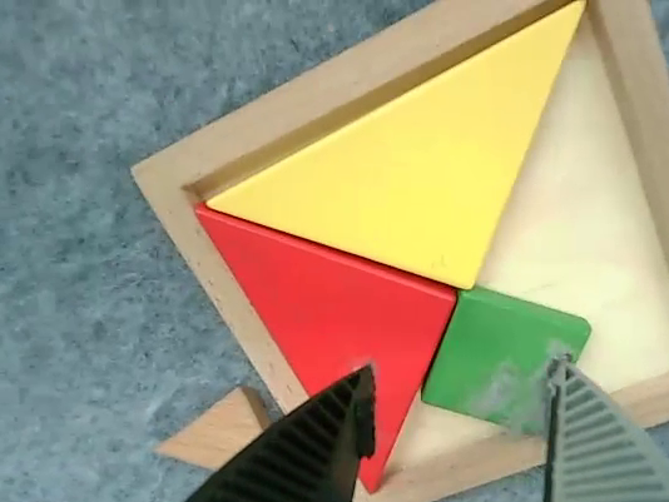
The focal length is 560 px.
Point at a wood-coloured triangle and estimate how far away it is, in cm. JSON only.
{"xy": [219, 427], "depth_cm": 16.2}
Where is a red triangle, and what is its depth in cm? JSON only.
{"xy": [340, 314], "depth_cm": 14.7}
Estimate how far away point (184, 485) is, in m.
0.182
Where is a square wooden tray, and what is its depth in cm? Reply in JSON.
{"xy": [177, 188], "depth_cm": 13.7}
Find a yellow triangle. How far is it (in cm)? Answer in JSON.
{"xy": [414, 164], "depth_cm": 13.2}
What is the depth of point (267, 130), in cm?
13.2
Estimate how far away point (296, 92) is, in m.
0.130
